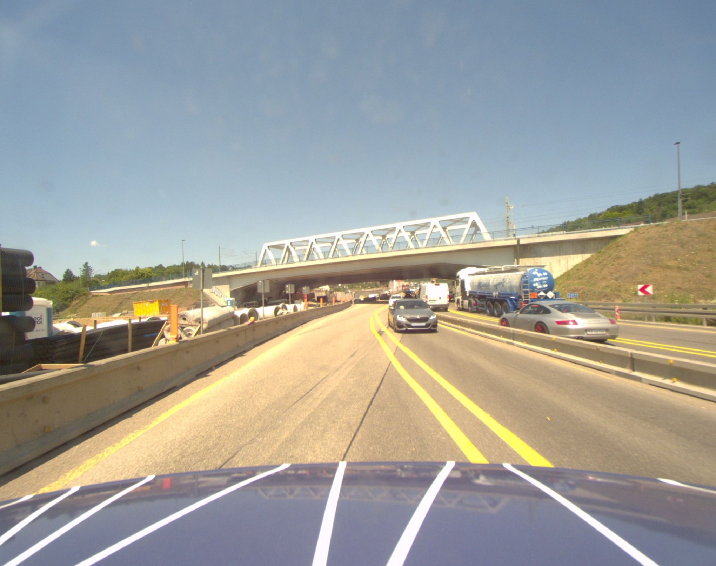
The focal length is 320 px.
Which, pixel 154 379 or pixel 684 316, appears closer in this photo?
pixel 154 379

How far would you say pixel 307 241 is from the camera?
7911 centimetres

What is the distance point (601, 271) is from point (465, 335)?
24629mm

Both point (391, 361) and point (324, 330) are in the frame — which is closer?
point (391, 361)

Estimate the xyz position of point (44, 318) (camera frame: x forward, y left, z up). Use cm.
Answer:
(1069, 1115, -126)

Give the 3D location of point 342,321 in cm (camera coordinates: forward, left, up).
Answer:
(2106, 110, -260)

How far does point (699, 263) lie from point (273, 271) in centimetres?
5270

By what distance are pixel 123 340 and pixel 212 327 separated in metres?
2.37

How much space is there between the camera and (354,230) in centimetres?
6937

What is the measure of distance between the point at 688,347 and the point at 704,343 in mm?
1417

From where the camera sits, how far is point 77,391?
3.46 metres

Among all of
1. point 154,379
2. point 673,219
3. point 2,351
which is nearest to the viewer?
point 154,379

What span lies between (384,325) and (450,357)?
9441 millimetres

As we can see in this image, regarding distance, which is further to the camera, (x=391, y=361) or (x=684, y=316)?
(x=684, y=316)

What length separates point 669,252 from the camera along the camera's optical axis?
93.5 ft

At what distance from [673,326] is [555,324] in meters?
10.1

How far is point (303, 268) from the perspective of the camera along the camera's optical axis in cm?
5506

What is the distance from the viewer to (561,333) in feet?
29.6

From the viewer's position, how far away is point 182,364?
19.5ft

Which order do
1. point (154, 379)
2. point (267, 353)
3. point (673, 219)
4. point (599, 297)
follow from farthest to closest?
1. point (673, 219)
2. point (599, 297)
3. point (267, 353)
4. point (154, 379)

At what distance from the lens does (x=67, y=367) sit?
23.3 feet

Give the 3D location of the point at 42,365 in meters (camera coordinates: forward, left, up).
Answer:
(6.84, 7.22, -1.88)

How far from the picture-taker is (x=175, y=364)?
5699 millimetres
